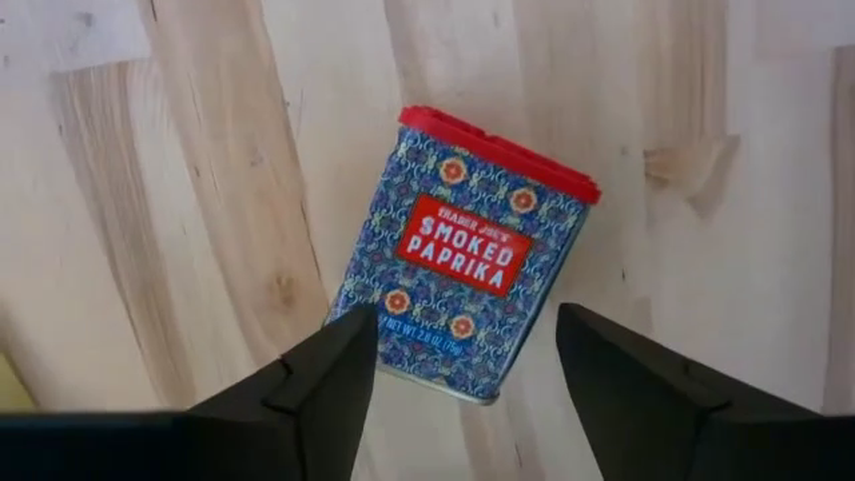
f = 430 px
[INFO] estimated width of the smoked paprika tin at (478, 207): 6.0 cm.
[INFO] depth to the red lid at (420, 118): 11.9 cm.
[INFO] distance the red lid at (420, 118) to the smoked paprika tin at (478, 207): 3.1 cm.
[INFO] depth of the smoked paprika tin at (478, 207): 12.7 cm.
